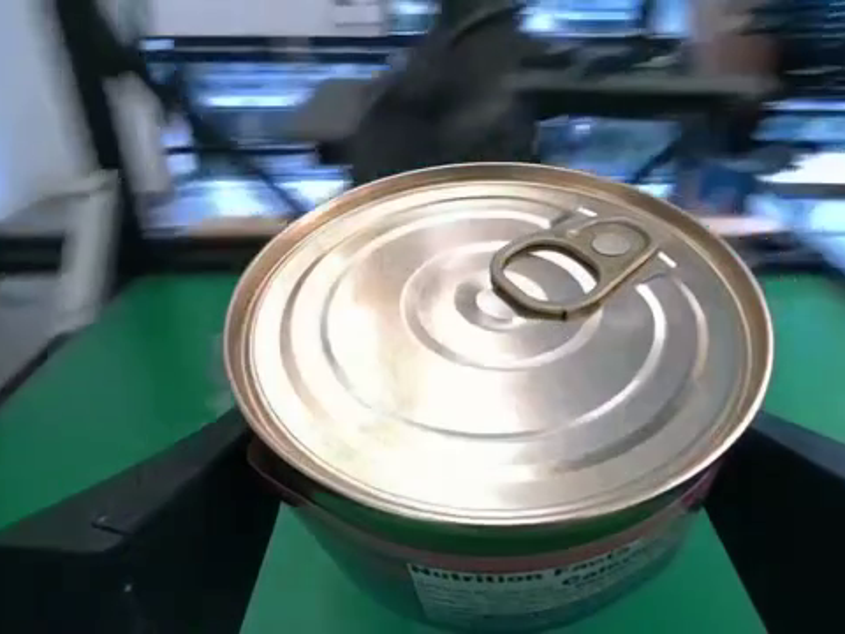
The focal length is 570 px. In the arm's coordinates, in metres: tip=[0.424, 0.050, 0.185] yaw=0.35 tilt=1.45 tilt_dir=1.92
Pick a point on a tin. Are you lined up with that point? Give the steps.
Tin: at (500, 353)
Where the gripper would land if it went straight down: (491, 415)
Error right in the image ≈ 0.000 m
Error up in the image ≈ -0.013 m, after correcting for the viewing angle (in raw pixels, the point is above the landing spot)
Image right, in the arm's axes = (cos(yaw), sin(yaw)) = (cos(0.35), sin(0.35)) = (0.939, 0.343)
Image up, in the arm's axes = (-sin(yaw), cos(yaw)) = (-0.343, 0.939)
Move = error right × image right + error up × image up = 0.000 × (0.939, 0.343) + (-0.013) × (-0.343, 0.939) = (0.004, -0.012) m
Goal = tip + move = (0.424, 0.050) + (0.004, -0.012) = (0.428, 0.038) m
Length of the move = √(0.004² + (-0.012)²) = 0.013 m
Lined up (within 0.02 m)? 0.013 < 0.02, so yes
